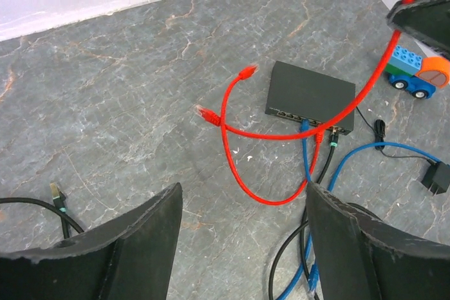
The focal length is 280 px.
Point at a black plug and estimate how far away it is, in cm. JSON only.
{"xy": [436, 180], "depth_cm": 49.5}
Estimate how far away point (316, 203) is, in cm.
12.6
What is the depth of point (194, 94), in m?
0.476
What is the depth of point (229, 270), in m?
0.398
